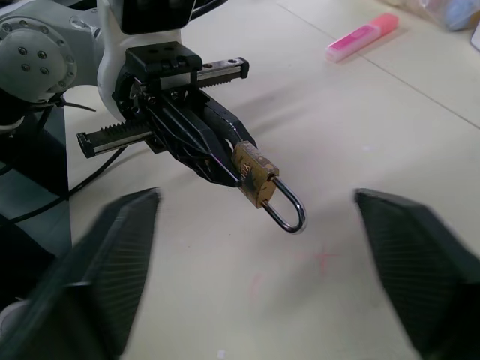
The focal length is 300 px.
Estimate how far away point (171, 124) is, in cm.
14.7
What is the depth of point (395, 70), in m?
0.33
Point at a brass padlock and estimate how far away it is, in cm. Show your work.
Position in the image: (260, 180)
Edges: (252, 202), (279, 178)
Apparent size = √((279 - 252)² + (202 - 178)²) = 36 px
True size ≈ 1.5 cm
Distance from the camera = focal length × true size / apparent size = 300 × 1.5 / 36 = 12.5 cm
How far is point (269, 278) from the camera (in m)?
0.22
